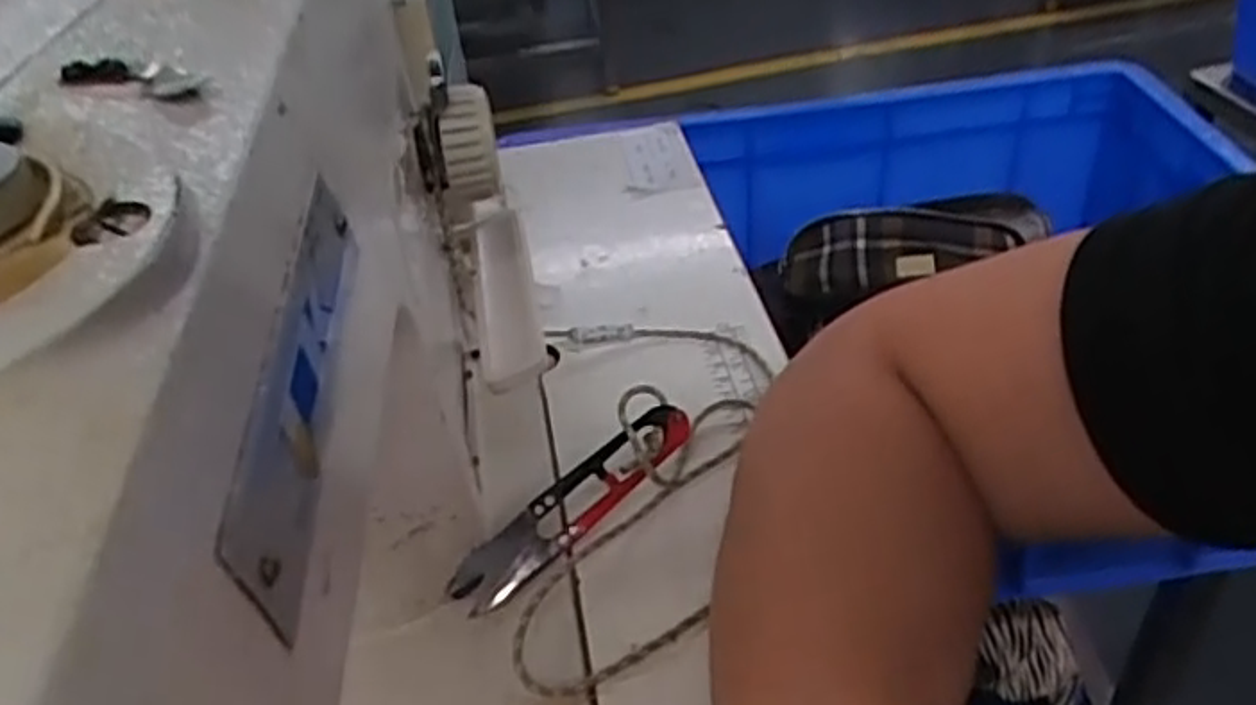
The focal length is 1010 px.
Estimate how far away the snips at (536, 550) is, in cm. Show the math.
Edges: (457, 599), (679, 407)
Actual span ≈ 11.0 cm
Apparent span = √((679 − 457)² + (599 − 407)²) = 294 px
Depth = focal length × actual span / apparent span = 1010 × 11.0 / 294 = 37.8 cm
